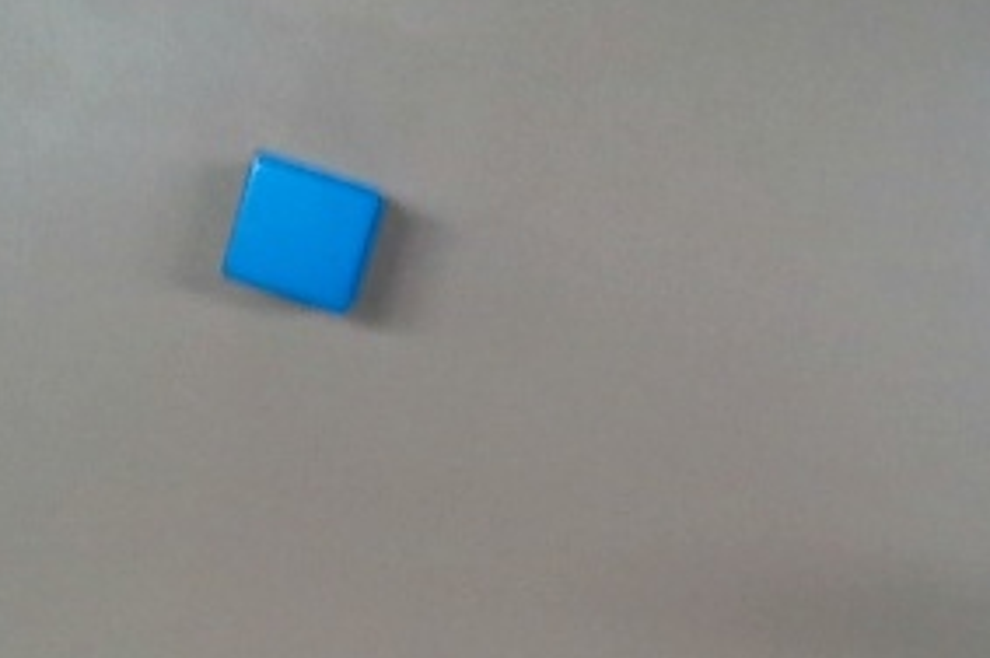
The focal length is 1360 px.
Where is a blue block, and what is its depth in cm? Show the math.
Location: (306, 225)
Endpoints: (240, 213), (369, 256)
Span in pixels = √((369 − 240)² + (256 − 213)²) = 136 px
Actual span ≈ 5.0 cm
Depth = focal length × actual span / span in pixels = 1360 × 5.0 / 136 = 50.0 cm
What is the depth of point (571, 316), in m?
0.567
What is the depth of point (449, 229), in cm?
56.0
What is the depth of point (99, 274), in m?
0.560
